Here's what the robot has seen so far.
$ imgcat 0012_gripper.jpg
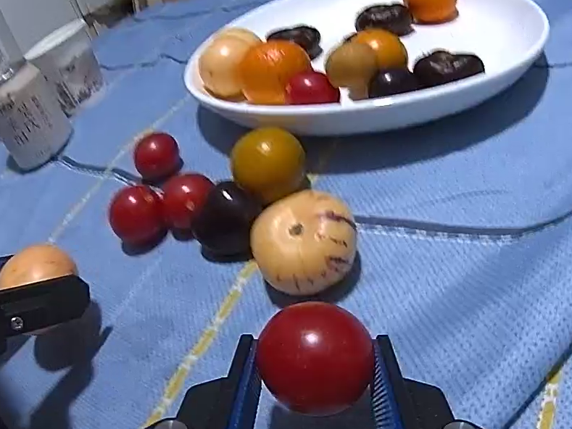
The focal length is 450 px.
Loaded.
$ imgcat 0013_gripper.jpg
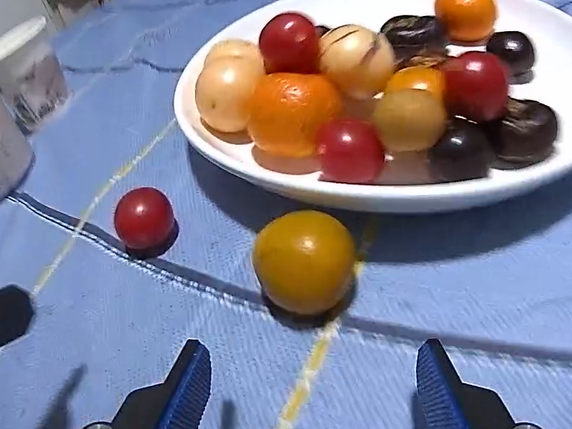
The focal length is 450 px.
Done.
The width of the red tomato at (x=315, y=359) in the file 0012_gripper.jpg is 30 mm.
